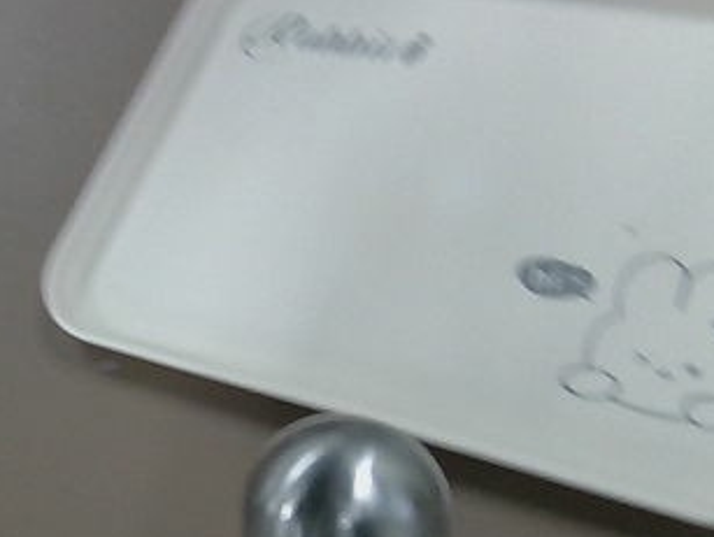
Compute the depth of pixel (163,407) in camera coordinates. 42.1 centimetres
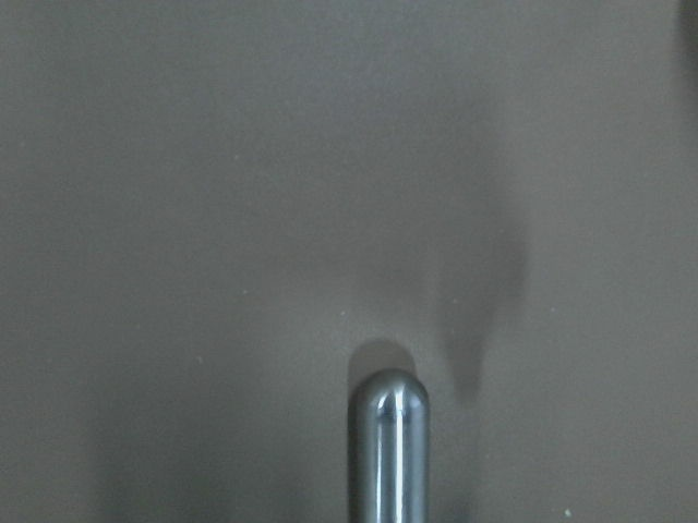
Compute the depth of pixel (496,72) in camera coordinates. 16.5 centimetres
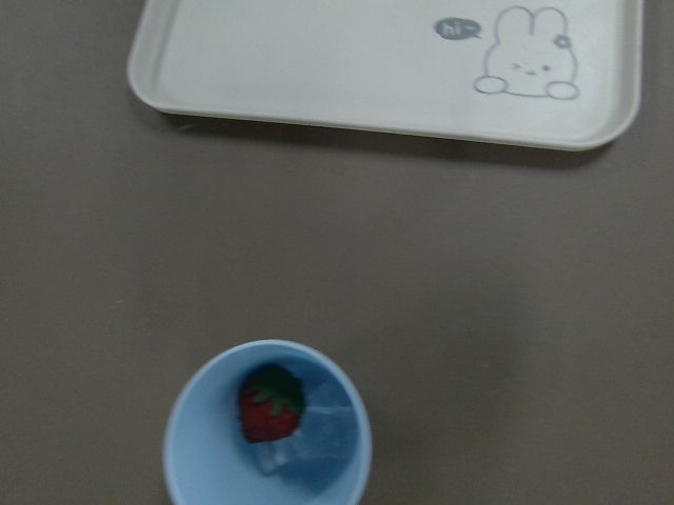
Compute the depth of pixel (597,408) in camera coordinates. 24.7 centimetres
